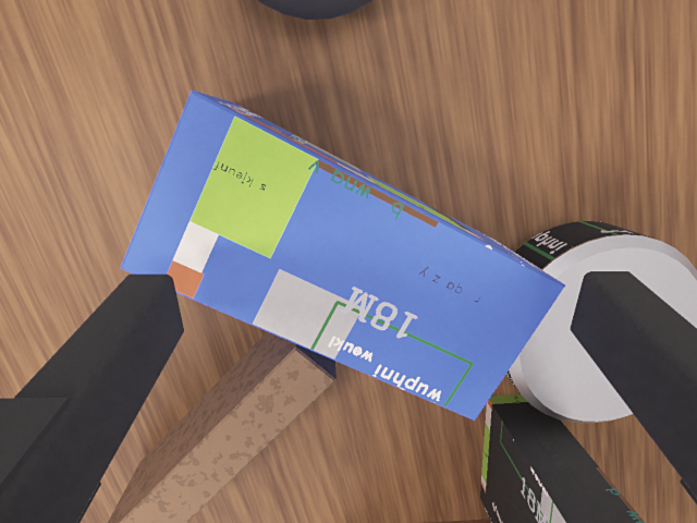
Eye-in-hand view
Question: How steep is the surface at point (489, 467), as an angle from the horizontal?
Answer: 90°

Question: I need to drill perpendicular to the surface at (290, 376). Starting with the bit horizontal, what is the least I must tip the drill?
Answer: 90°

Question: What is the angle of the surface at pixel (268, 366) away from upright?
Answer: 1°

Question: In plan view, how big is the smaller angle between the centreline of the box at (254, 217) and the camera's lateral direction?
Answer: 27°

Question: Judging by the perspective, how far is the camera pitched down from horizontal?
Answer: 73°

